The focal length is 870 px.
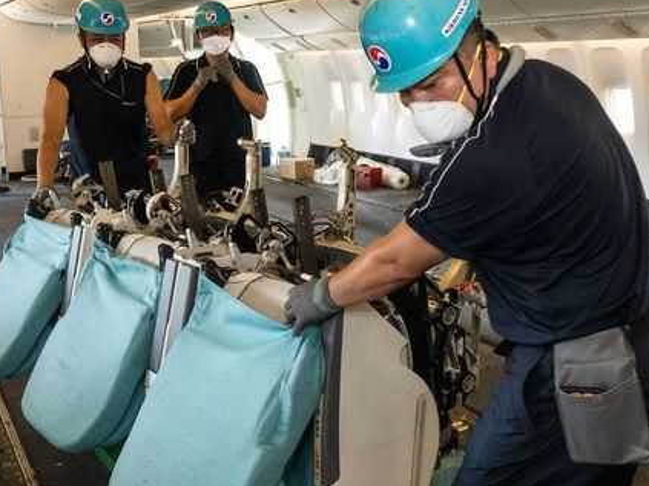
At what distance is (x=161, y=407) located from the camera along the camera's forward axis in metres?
3.09

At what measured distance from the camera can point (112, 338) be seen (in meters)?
3.66

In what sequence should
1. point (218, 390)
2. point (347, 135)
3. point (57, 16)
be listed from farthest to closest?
point (347, 135), point (57, 16), point (218, 390)

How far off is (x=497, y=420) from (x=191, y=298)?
1355mm

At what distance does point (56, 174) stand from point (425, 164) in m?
10.3

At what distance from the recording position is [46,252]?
445 centimetres

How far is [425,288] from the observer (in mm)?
3471

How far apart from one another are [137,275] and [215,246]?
388 mm

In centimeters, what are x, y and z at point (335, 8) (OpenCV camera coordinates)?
(18, -321, 1199)

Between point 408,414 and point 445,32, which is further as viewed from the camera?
point 408,414

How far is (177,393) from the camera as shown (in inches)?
120

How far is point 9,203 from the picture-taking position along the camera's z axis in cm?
1383

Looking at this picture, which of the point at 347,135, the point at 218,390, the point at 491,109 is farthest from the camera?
the point at 347,135

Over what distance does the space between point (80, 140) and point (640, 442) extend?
4.38m

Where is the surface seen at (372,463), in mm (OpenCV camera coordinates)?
(165, 733, 2883)

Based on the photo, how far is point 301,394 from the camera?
277cm

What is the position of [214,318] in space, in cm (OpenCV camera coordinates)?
(-37, 26, 307)

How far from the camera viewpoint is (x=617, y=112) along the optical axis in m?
11.6

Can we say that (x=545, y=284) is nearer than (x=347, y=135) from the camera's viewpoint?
Yes

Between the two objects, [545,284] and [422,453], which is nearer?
[545,284]

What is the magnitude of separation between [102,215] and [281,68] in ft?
50.5

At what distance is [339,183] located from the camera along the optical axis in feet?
14.3

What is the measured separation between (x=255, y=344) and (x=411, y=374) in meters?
0.54
